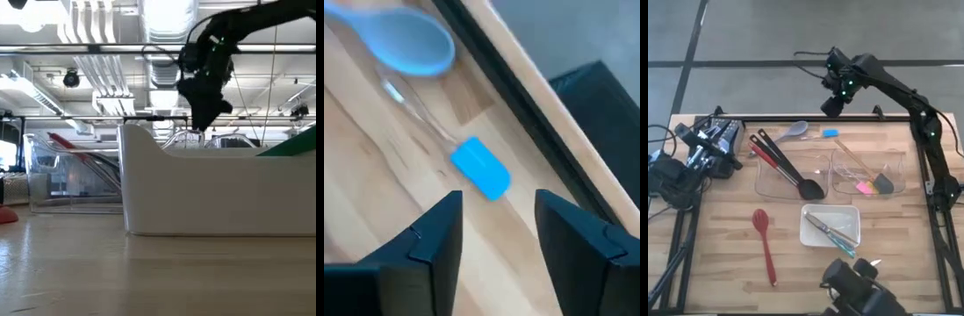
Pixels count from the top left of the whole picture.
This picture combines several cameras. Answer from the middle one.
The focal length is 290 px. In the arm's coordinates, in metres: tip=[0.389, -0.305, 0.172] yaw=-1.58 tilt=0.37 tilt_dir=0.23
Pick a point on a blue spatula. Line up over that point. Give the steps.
Blue spatula: pixel (482, 168)
Spot straight below the gripper: (504, 176)
Error right in the picture ~ -0.021 m
Error up in the picture ~ 0.007 m
Picture right, in the arm's axes = (cos(yaw), sin(yaw)) = (cos(-1.58), sin(-1.58)) = (-0.009, -1.000)
Picture up, in the arm's axes = (-sin(yaw), cos(yaw)) = (1.000, -0.009)
Move = error right * picture right + error up * picture up = -0.021 * (-0.009, -1.000) + 0.007 * (1.000, -0.009) = (0.007, 0.021) m
New position = tip + move = (0.389, -0.305) + (0.007, 0.021) = (0.396, -0.284) m
Distance to move = sqrt(0.007**2 + 0.021**2) = 0.022 m
Lined up before the move (within 0.02 m)? 0.022 >= 0.02, so no
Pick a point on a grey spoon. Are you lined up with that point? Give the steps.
Grey spoon: pixel (395, 37)
Spot straight below the gripper: (504, 176)
Error right in the picture ~ -0.099 m
Error up in the picture ~ 0.127 m
Picture right, in the arm's axes = (cos(yaw), sin(yaw)) = (cos(-1.58), sin(-1.58)) = (-0.009, -1.000)
Picture up, in the arm's axes = (-sin(yaw), cos(yaw)) = (1.000, -0.009)
Move = error right * picture right + error up * picture up = -0.099 * (-0.009, -1.000) + 0.127 * (1.000, -0.009) = (0.128, 0.098) m
New position = tip + move = (0.389, -0.305) + (0.128, 0.098) = (0.517, -0.207) m
Distance to move = sqrt(0.128**2 + 0.098**2) = 0.161 m
Lined up (within 0.02 m)? 0.161 >= 0.02, so no
